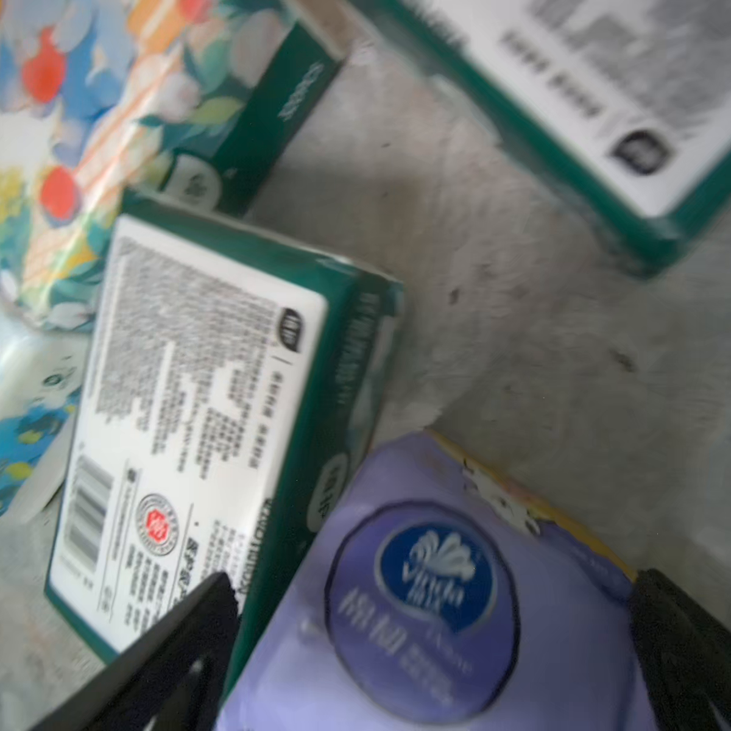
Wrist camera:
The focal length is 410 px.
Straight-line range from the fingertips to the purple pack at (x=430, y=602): 0.1 inches.
